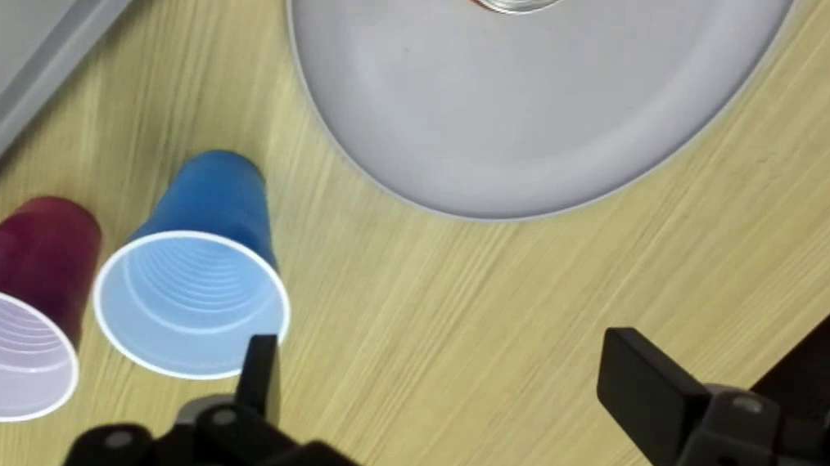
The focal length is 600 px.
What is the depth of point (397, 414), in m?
0.513
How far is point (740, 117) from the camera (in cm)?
36.5
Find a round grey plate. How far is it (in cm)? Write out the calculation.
Location: (502, 113)
Edges: (317, 110), (719, 110)
Size in the image = 719 − 317 = 402 px
Physical size ≈ 23.5 cm
Distance from the camera = focal length × physical size ÷ size in the image = 600 × 23.5 ÷ 402 = 35.1 cm
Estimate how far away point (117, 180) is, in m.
0.372
